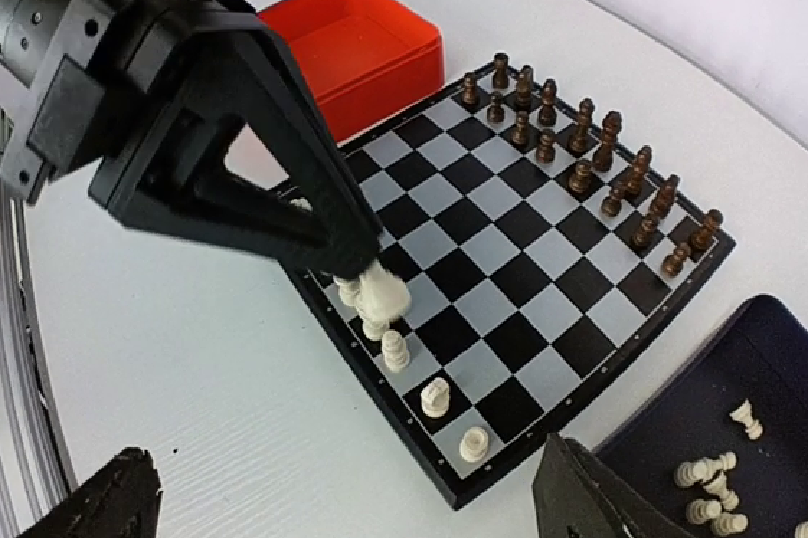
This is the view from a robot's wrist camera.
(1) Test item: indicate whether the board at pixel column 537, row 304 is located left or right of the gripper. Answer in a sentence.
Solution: Relative to the end effector, the board at pixel column 537, row 304 falls on the right.
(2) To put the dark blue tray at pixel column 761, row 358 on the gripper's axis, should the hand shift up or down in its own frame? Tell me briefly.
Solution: Shift down.
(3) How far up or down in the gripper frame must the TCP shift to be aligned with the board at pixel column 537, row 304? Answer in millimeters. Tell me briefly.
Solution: It's 95 millimeters down in the gripper's frame.
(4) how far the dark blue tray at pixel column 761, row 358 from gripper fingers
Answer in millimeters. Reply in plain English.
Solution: Straight-line range from the fingertips to the dark blue tray at pixel column 761, row 358: 338 millimeters.
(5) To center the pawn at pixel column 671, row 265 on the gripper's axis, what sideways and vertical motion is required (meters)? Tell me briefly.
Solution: You'd move 0.226 meters right and 0.066 meters down.
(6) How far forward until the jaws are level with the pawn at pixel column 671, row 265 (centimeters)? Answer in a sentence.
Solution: The gripper's remaining advance to be level with the pawn at pixel column 671, row 265 is 18.8 centimeters.
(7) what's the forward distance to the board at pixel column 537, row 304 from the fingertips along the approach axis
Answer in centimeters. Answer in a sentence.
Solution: Counting only the direction the gripper points, the board at pixel column 537, row 304 is ahead of the jaw tips by 19.1 centimeters.
